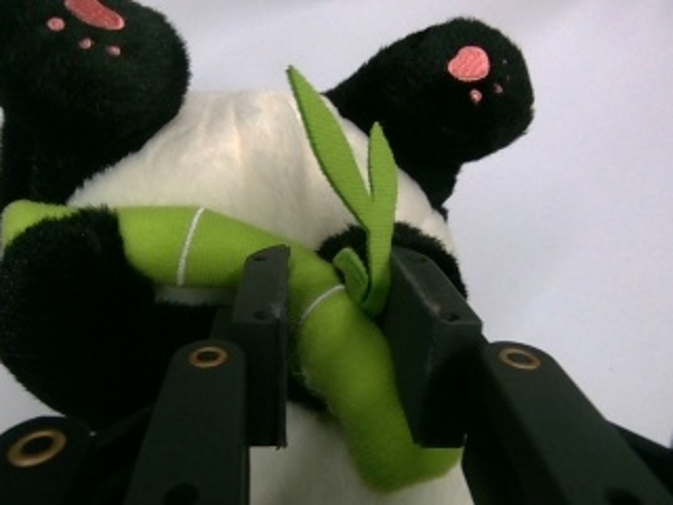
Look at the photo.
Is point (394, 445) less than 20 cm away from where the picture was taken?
yes
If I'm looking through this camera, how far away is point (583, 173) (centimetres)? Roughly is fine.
approximately 26 cm
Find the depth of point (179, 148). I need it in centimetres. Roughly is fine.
approximately 13 cm
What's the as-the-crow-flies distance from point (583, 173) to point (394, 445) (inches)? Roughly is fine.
approximately 9 in
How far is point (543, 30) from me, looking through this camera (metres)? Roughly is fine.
approximately 0.29 m
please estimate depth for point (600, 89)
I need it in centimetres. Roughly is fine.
approximately 28 cm
